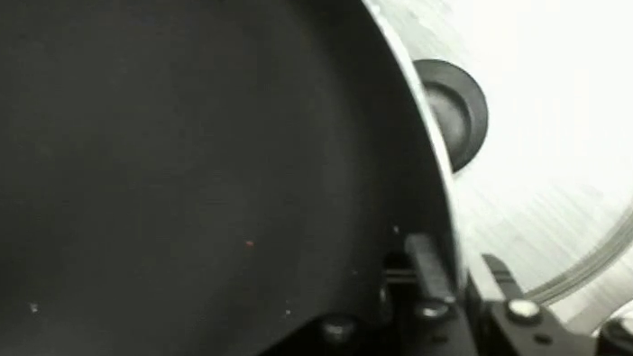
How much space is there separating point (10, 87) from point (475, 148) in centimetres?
20.5

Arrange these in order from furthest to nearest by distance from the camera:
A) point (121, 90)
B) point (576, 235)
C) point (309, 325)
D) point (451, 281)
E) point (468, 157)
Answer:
1. point (576, 235)
2. point (468, 157)
3. point (121, 90)
4. point (451, 281)
5. point (309, 325)

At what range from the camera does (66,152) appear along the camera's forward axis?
22.6cm

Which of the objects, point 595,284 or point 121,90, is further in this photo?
point 595,284

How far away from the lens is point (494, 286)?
0.142 m

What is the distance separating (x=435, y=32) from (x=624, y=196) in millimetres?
130

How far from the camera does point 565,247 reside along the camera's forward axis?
35.9 centimetres

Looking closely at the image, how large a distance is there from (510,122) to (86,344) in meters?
0.234

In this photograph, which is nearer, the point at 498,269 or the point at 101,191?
the point at 498,269

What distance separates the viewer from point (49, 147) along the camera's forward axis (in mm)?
225

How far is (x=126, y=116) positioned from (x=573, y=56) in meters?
0.225

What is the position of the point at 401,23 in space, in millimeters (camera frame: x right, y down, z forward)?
(44, -80, 349)

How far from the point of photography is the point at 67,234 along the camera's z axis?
0.234 meters

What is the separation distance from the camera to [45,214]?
0.232 metres

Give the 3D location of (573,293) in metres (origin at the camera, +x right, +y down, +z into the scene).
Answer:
(0.142, 0.064, 0.363)

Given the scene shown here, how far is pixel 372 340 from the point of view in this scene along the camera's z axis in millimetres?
120

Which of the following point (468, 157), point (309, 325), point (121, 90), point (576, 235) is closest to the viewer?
point (309, 325)

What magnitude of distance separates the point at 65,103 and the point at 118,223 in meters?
0.045

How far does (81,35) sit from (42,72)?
0.019m

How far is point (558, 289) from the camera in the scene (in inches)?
14.36

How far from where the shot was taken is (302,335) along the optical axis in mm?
118

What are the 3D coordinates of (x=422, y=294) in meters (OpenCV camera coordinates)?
(0.022, 0.025, 0.138)
